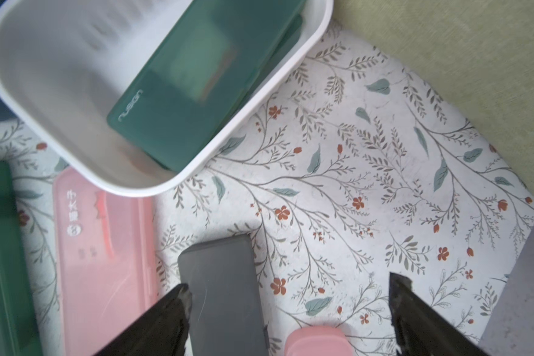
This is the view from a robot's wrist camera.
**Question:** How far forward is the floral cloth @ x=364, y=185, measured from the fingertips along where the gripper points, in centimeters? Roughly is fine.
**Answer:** Approx. 16 centimeters.

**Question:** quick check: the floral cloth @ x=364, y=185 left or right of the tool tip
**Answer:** It's right for the floral cloth @ x=364, y=185.

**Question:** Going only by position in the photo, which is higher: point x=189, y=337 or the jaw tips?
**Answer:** In the photo, the jaw tips appear higher than point x=189, y=337.

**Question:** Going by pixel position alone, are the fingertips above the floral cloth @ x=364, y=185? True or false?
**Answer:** False.

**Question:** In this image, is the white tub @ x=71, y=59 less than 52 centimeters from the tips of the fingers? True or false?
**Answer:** True.

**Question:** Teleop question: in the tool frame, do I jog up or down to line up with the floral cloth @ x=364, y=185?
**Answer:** The gripper should go down.

